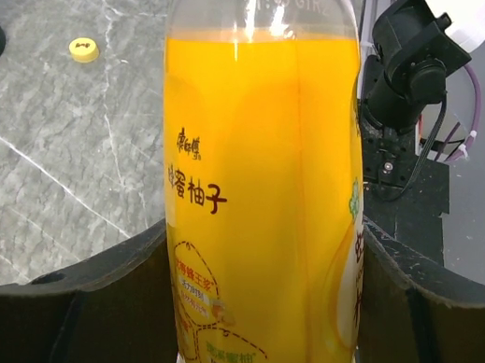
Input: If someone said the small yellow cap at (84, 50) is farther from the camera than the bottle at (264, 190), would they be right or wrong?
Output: right
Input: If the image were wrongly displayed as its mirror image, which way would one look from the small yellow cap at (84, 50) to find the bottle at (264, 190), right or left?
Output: left
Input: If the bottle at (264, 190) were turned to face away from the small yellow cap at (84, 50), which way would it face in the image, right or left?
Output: right
